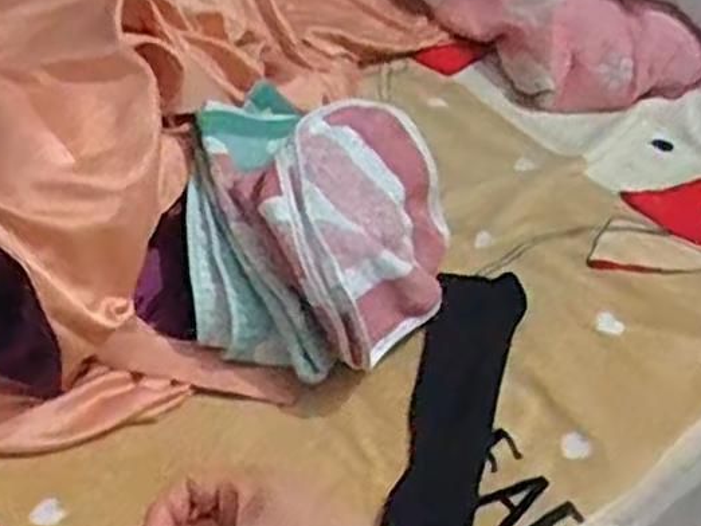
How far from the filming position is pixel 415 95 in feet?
3.550

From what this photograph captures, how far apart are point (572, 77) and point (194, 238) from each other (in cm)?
52.3

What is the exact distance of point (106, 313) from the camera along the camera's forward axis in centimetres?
71.8

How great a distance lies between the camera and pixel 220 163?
788mm

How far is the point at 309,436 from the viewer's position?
72.9cm

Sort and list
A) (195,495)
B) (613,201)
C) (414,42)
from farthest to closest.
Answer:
1. (414,42)
2. (613,201)
3. (195,495)

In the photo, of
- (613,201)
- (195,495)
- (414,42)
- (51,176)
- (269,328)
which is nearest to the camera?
(195,495)

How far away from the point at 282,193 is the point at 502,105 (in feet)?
1.290

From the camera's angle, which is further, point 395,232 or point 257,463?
point 395,232

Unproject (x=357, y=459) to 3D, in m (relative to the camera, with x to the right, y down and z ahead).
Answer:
(0.005, 0.144, 0.725)

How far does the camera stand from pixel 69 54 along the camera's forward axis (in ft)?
2.465

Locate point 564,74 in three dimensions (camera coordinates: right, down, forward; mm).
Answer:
(240, -212, 1106)

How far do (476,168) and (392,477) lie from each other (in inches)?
16.65

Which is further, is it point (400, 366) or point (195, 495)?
point (400, 366)

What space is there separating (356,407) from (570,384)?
0.560ft

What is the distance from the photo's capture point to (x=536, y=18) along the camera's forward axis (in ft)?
3.518

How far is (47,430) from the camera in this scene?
72.8 cm

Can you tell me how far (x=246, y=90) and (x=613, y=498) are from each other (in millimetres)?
449

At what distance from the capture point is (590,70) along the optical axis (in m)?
1.075

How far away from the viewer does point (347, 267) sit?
74.3 centimetres

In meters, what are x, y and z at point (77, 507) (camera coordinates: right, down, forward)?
(-0.192, 0.172, 0.690)

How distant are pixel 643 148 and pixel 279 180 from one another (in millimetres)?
454
